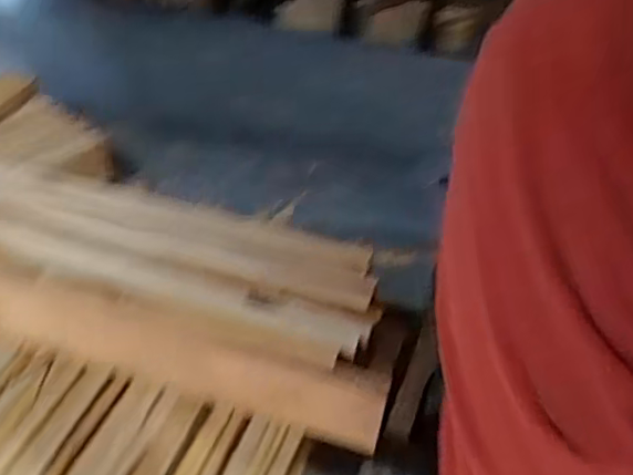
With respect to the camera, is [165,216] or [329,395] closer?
[329,395]

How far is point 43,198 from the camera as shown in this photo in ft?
2.486

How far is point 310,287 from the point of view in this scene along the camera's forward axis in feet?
2.253

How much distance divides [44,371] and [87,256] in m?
0.128

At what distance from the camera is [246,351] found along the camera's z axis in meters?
0.631

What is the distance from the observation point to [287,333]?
2.109 ft

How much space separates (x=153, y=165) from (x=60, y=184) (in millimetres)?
281

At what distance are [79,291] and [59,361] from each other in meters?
0.075

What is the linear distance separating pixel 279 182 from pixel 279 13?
0.862 meters

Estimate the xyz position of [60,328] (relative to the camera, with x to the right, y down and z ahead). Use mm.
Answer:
(-259, 92, 653)

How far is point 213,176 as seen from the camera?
3.479ft

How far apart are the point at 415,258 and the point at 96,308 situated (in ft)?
1.490

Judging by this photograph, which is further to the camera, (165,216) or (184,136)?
(184,136)

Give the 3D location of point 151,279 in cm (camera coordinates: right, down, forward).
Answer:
(-17.0, 4.3, 67.3)

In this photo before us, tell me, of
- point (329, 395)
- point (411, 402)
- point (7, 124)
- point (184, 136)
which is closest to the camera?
point (329, 395)

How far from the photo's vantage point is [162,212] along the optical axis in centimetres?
76.5

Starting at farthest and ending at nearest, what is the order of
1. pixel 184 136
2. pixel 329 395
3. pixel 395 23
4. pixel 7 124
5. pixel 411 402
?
1. pixel 395 23
2. pixel 184 136
3. pixel 7 124
4. pixel 411 402
5. pixel 329 395

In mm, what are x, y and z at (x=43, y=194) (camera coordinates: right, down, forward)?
(-320, -51, 764)

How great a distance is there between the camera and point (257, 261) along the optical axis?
0.708m

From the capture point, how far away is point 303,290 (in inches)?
26.87

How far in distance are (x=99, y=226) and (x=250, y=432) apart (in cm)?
29.0

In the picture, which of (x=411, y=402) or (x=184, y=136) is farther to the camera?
(x=184, y=136)

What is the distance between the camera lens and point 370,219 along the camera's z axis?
0.974 metres
